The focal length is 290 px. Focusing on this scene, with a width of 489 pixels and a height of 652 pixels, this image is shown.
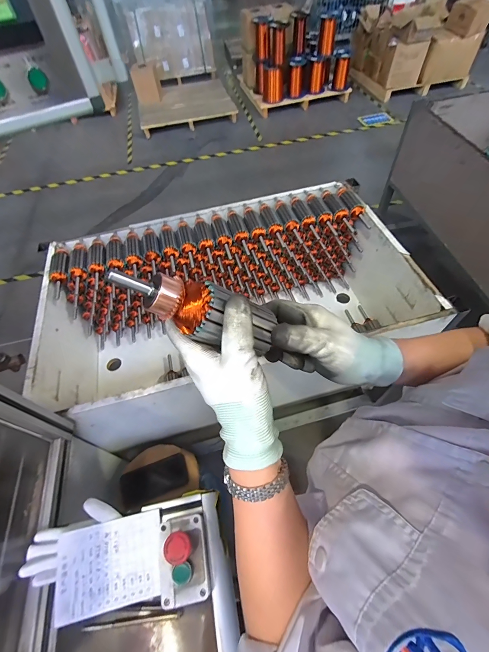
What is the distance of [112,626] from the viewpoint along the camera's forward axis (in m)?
0.430

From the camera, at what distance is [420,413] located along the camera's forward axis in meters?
0.266

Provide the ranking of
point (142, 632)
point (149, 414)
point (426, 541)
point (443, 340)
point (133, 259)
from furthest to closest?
point (133, 259)
point (149, 414)
point (142, 632)
point (443, 340)
point (426, 541)

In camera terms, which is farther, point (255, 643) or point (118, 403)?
point (118, 403)

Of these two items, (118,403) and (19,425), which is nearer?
(19,425)

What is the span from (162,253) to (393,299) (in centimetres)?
71.5

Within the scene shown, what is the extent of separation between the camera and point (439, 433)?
0.221m

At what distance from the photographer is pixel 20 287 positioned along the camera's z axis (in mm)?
1952

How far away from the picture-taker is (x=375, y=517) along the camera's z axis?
210 millimetres

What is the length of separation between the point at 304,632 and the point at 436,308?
728 mm

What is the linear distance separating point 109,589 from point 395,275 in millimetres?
949

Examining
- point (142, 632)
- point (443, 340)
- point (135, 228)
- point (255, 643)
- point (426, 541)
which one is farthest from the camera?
point (135, 228)

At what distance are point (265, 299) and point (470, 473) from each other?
937 millimetres

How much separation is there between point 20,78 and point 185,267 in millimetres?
513

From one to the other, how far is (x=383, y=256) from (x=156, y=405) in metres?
0.767

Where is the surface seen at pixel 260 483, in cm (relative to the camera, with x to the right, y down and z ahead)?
(1.4, 13.6, 25.4)

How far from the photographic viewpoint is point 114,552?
451 millimetres

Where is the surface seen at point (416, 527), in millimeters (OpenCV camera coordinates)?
(116, 136, 199)

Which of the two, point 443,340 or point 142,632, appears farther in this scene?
point 142,632

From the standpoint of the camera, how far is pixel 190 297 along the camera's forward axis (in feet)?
0.803

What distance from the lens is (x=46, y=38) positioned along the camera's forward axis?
0.473 metres

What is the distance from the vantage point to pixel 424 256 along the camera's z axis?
6.151 ft

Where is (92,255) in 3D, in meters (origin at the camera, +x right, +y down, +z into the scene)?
(-0.443, -0.206, 0.862)
